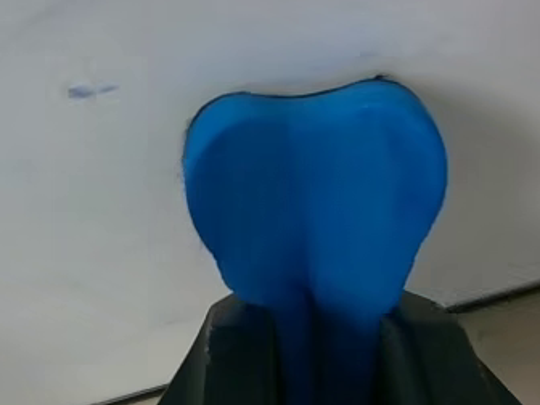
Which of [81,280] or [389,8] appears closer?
[389,8]

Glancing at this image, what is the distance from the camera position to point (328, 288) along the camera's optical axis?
0.265ft

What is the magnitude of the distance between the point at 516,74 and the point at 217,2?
0.149 feet

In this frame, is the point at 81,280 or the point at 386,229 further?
the point at 81,280

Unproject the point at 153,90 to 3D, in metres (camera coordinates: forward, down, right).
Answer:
(0.088, -0.015, -0.016)

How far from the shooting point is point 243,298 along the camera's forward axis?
0.267ft

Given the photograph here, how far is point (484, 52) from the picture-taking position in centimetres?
9.1

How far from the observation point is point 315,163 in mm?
78

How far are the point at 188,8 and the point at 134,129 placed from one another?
0.021 m

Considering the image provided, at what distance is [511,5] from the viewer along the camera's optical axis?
0.087 m

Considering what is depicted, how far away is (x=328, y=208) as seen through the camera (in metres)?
0.079

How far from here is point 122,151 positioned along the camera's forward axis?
9.6 centimetres

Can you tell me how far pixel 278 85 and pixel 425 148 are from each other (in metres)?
0.023

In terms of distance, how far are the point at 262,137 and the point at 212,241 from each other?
0.048ft

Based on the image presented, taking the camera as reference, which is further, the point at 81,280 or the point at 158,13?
the point at 81,280

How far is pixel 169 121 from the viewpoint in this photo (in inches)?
3.62

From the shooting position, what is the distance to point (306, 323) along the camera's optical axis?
0.083 meters

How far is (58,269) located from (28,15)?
0.052m

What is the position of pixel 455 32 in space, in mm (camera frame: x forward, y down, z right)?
(88, -23, 25)

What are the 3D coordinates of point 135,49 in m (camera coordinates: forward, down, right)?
(0.083, -0.020, -0.018)
